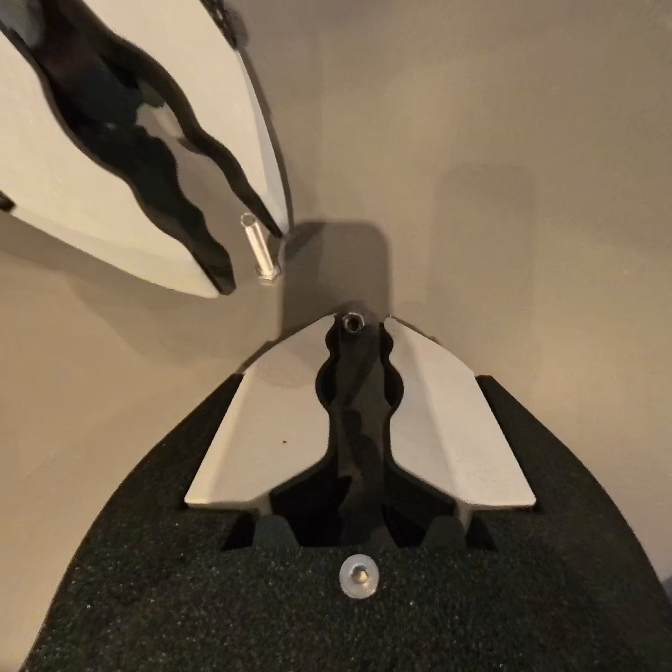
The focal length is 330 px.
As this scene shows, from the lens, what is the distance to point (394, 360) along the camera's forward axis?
9.9 centimetres

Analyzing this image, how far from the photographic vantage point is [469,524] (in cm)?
5.9

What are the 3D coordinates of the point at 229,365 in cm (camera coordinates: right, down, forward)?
(-4.4, 1.2, 14.3)

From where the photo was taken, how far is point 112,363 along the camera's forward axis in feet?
0.46

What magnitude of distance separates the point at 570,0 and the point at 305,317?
244 mm

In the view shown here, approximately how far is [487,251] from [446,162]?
0.05m

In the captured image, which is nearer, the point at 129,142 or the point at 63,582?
the point at 63,582

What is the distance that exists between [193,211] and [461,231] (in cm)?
12.5

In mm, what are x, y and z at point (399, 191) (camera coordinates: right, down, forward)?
(32, -70, 162)

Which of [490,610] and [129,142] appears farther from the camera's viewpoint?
[129,142]

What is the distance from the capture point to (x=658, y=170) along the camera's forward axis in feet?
0.57

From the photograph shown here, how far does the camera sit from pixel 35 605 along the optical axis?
0.12m

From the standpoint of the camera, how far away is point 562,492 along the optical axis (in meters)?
0.06

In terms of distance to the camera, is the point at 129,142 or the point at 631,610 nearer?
the point at 631,610

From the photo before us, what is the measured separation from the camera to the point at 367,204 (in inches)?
6.30

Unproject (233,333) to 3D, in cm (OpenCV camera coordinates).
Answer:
(-4.3, -0.1, 14.5)

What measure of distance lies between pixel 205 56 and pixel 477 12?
17.2 cm

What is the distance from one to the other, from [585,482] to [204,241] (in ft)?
0.51

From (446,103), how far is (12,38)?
16.7cm

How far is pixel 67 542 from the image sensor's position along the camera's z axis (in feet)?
0.42

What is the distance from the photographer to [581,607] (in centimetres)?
4.2
